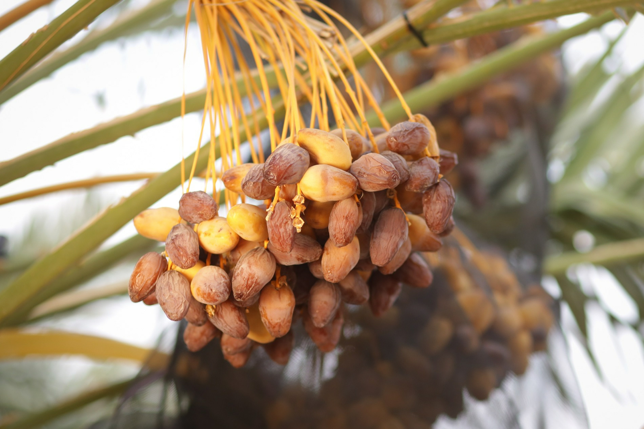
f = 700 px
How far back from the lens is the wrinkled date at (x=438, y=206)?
Around 455 mm
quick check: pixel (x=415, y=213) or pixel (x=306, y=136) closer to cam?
Pixel (x=306, y=136)
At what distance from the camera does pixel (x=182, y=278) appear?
Around 450 mm
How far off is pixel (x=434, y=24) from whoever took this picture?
Around 590 mm
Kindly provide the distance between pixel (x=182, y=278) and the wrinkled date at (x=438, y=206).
Around 173 mm
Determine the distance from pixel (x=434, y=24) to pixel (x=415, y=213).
Around 183 mm
